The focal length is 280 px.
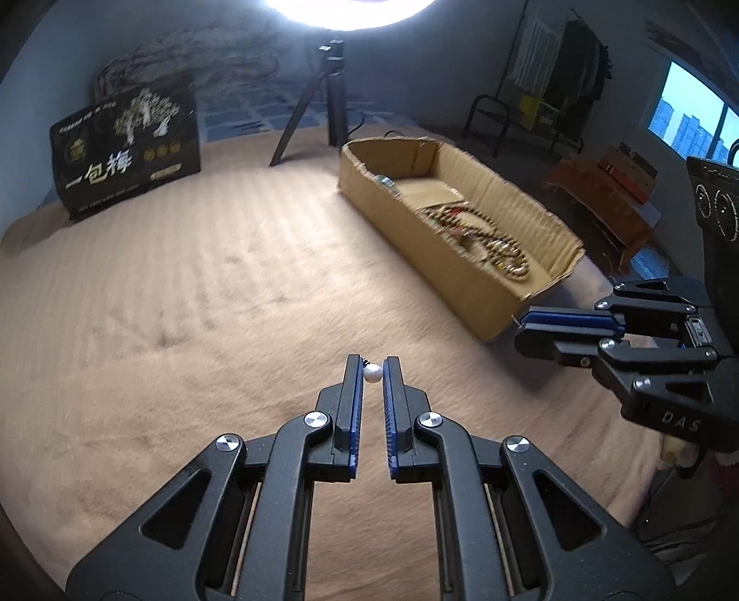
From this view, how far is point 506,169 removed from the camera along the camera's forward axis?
1478 millimetres

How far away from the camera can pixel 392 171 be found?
1.193 ft

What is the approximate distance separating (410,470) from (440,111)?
221.4 centimetres

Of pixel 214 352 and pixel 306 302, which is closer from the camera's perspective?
pixel 214 352

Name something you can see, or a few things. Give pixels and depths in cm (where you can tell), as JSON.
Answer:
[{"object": "box", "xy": [462, 258], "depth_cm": 19.8}, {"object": "tripod", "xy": [336, 101], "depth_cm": 31.2}, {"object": "tan blanket", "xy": [208, 301], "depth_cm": 20.4}, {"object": "pearl", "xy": [372, 372], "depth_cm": 11.4}, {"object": "black bag", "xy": [129, 153]}]

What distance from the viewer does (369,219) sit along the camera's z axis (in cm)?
29.8

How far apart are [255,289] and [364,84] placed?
1731 mm

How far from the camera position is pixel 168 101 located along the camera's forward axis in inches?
9.52

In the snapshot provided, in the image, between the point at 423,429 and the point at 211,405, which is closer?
the point at 423,429

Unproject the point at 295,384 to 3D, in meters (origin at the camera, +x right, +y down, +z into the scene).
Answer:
(-0.049, 0.061, 0.176)

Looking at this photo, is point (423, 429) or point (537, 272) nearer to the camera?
point (423, 429)

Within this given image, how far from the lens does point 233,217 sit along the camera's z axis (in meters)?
0.276

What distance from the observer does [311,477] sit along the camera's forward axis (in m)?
0.066

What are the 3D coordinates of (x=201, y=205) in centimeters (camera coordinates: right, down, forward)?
(-20.0, -10.2, 28.3)

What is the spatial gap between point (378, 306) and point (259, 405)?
11.9cm

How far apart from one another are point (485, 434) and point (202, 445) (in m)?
0.188

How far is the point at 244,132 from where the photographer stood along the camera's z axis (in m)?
0.478

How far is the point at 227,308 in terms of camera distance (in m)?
0.203
